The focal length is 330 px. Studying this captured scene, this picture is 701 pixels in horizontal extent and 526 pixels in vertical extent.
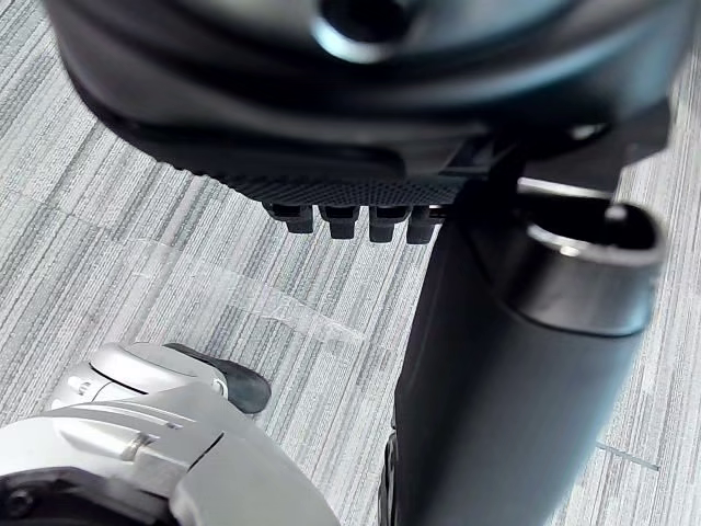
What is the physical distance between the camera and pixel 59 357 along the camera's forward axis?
0.467 m

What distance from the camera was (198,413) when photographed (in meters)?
0.169

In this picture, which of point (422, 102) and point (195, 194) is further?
point (195, 194)

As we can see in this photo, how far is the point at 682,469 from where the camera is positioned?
31.67 inches

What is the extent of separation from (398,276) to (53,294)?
0.548m

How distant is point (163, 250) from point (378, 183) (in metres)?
0.568

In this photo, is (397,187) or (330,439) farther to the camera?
(330,439)

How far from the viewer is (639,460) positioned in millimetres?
762

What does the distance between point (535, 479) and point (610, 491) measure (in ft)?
3.172

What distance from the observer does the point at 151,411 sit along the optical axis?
162 millimetres

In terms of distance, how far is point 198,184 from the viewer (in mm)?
555

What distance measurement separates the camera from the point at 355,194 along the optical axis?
7.0cm

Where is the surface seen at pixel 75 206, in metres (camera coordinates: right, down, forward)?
(-0.443, -0.114, 0.501)

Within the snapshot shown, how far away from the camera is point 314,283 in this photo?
0.589m

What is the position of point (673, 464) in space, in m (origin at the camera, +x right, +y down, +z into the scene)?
(0.771, 0.457, 0.795)

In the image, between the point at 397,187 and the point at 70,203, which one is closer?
the point at 397,187

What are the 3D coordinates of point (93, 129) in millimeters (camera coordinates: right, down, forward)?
(-434, -243, 524)

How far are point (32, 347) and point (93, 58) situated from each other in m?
0.614

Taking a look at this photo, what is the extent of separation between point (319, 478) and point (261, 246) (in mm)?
405

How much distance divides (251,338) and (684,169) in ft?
4.224

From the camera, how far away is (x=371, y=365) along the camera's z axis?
1.968ft
